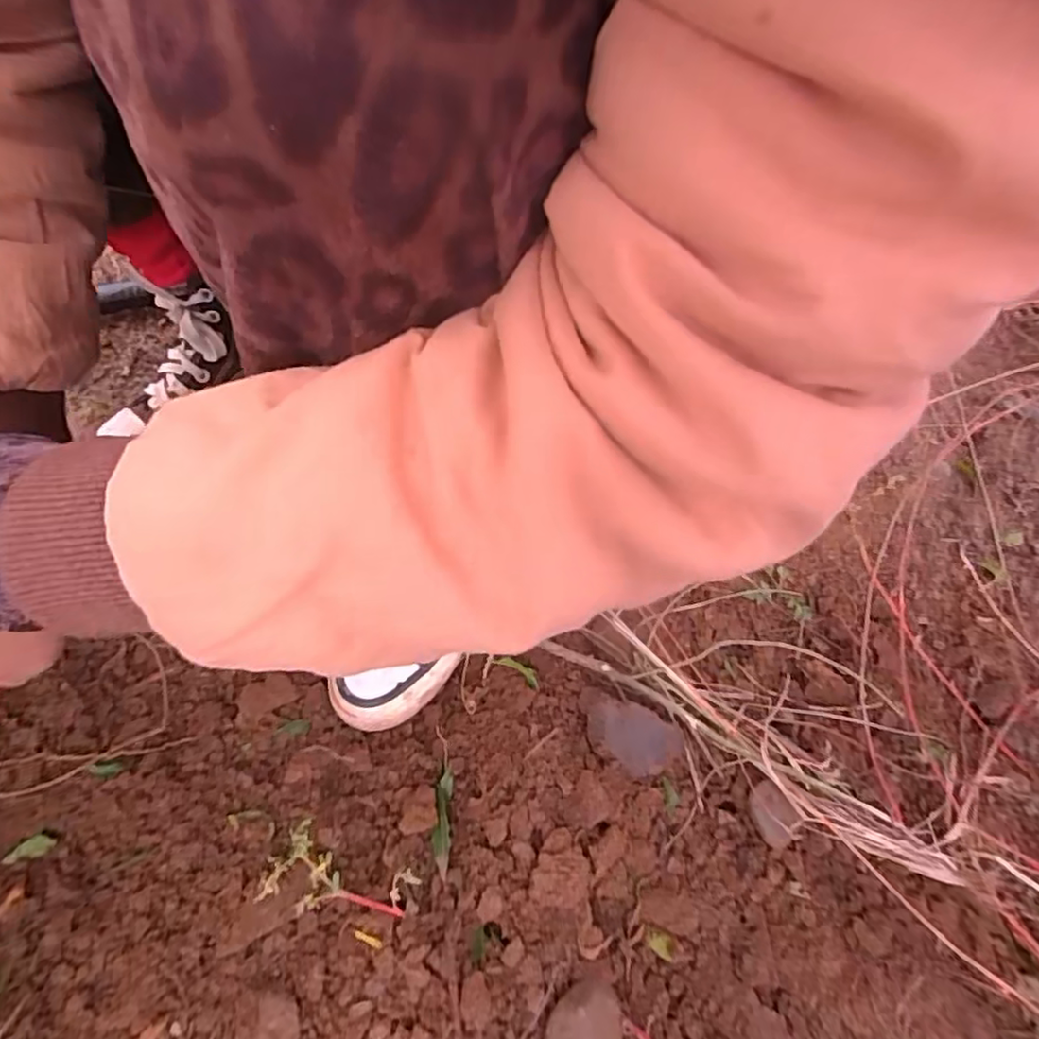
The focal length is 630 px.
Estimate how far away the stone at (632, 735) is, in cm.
37.4
